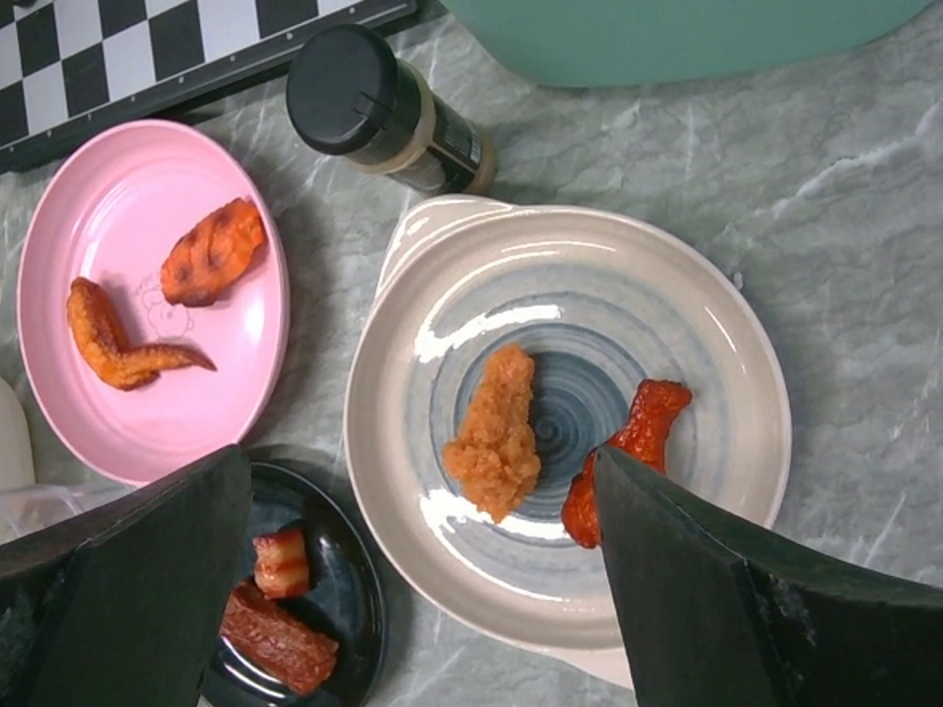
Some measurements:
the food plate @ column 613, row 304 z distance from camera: 261 millimetres.
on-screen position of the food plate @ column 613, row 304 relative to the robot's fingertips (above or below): Above.
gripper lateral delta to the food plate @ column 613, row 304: 75 millimetres to the right.
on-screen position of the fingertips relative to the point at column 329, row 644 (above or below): Above.
